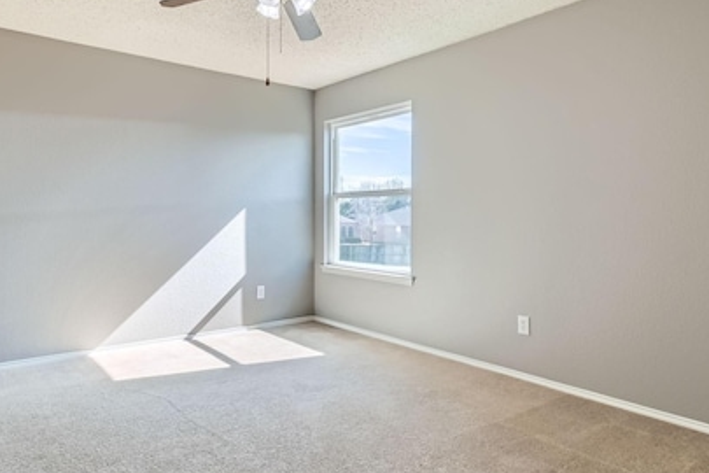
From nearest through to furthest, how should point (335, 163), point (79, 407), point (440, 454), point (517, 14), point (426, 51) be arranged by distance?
point (440, 454), point (79, 407), point (517, 14), point (426, 51), point (335, 163)

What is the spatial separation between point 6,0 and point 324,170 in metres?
2.98

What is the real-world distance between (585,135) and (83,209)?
3.60 meters

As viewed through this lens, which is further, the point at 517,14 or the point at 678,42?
the point at 517,14

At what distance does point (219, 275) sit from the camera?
181 inches

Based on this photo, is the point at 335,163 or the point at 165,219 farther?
the point at 335,163

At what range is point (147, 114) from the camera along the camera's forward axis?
13.5 ft

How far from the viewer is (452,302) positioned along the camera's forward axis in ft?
13.1

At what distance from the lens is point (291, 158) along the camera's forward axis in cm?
507

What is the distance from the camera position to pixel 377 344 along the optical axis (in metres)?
4.36

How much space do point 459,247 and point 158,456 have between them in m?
2.52

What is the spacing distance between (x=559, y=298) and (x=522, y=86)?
1420 millimetres

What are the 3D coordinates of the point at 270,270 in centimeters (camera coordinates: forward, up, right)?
(496, -33, -85)

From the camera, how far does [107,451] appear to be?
2.32 metres

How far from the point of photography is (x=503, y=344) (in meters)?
3.65

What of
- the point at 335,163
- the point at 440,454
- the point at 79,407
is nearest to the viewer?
the point at 440,454

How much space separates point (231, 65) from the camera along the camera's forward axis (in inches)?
171

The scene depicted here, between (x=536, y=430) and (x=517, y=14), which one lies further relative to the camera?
(x=517, y=14)

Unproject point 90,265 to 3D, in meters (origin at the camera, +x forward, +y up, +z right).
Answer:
(3.84, -0.22, -2.09)

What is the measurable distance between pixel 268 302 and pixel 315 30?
2.95m

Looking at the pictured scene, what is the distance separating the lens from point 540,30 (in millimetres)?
3355

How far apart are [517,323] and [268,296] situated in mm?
2411

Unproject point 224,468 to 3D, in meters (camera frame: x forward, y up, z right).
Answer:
(2.20, -1.01, -0.57)
